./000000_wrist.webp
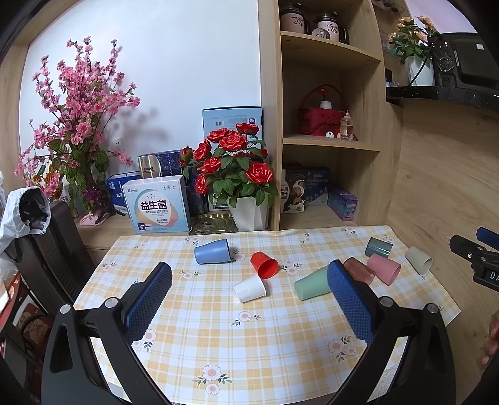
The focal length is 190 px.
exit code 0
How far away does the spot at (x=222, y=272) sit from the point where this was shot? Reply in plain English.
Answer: It's 54.8 cm away.
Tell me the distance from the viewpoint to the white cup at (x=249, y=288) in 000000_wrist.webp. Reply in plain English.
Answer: 43.0 cm from the camera.
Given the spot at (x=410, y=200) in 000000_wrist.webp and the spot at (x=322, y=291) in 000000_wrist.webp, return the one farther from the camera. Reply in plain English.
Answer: That's the spot at (x=410, y=200) in 000000_wrist.webp.
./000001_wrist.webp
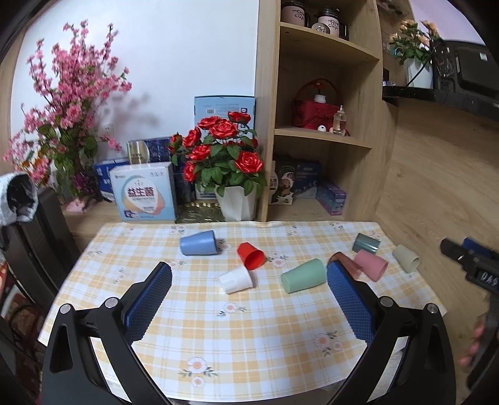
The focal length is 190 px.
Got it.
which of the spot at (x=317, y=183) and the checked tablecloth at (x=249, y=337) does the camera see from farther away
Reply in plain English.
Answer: The spot at (x=317, y=183) lies farther out.
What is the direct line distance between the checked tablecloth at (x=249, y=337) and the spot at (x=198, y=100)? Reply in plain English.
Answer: I get 87.2 cm.
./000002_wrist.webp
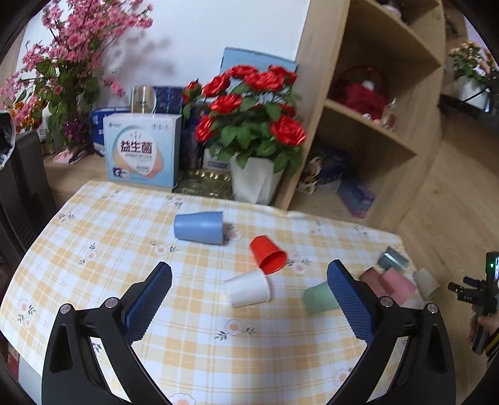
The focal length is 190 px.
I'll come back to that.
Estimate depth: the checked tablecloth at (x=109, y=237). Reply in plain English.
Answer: Roughly 35.6 cm.
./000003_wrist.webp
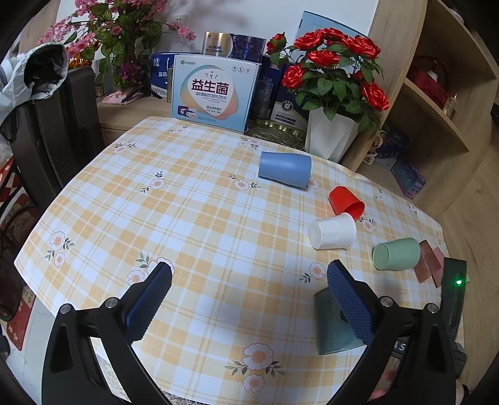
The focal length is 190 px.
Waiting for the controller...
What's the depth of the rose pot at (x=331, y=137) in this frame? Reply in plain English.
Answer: Around 47.2 cm.
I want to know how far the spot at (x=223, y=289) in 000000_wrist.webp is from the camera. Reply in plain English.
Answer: Looks like 48.6 cm.
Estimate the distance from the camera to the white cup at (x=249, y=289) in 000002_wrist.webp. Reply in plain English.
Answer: It's 29.3 cm away.
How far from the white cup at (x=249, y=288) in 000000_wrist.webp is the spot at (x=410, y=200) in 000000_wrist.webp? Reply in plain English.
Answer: Around 70.4 cm, point to point.
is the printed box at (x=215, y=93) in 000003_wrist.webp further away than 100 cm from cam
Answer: nope
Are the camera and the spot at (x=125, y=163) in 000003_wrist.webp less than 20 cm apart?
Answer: nope
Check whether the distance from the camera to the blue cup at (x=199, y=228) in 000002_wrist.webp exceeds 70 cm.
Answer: nope
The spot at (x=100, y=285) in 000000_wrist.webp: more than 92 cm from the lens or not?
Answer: nope
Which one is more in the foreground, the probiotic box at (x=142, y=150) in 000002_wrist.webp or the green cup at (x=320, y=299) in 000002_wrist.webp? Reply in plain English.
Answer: That's the green cup.
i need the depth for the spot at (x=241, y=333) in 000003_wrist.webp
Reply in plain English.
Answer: Somewhere near 20.5 cm.
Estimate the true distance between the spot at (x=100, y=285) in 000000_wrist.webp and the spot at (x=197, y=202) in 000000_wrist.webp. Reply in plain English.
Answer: Around 57.7 cm.
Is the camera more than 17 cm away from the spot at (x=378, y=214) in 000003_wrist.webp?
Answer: yep
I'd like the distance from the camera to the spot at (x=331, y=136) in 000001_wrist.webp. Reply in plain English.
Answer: It's roughly 58.0 cm from the lens.
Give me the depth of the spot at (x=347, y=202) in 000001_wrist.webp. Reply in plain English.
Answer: Somewhere near 80.9 cm.
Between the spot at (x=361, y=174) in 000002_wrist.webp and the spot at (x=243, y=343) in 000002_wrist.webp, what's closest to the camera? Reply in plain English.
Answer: The spot at (x=243, y=343) in 000002_wrist.webp, by the look of it.
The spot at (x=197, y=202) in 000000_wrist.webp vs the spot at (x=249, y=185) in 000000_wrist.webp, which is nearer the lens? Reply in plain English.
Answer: Closer: the spot at (x=249, y=185) in 000000_wrist.webp
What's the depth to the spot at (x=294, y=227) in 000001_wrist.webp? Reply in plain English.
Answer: Its depth is about 71.5 cm.
